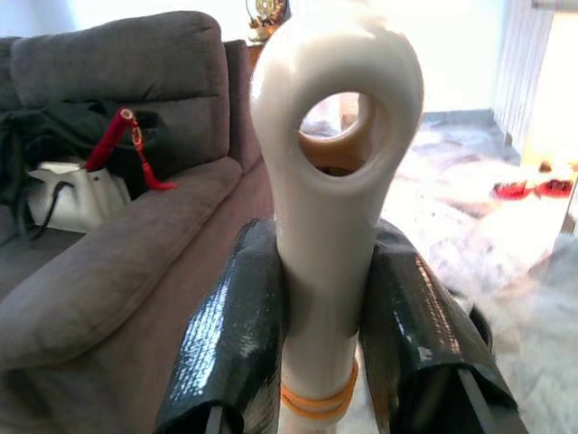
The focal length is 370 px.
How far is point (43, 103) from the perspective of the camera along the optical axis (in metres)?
1.06

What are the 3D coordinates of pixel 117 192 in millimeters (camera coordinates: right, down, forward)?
(-418, -56, 889)

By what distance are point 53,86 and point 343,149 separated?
3.974ft

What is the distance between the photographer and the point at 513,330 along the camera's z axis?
1.02 meters

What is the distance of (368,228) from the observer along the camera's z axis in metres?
0.07

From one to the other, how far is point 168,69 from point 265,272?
3.203 ft

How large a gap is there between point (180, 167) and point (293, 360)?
36.07 inches

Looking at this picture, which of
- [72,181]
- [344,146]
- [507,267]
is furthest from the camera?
[507,267]

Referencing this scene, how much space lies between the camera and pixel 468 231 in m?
1.47

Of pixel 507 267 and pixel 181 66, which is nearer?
pixel 181 66

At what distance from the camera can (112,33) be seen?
922 millimetres

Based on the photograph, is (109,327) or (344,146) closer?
(344,146)

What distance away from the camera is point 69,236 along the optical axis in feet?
2.94

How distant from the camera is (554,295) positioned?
1.12 m

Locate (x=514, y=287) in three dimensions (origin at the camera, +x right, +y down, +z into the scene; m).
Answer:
(0.708, 0.231, 1.167)

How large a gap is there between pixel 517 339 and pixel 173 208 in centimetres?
95.6

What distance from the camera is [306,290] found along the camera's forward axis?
0.08m

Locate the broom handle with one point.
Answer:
(334,181)
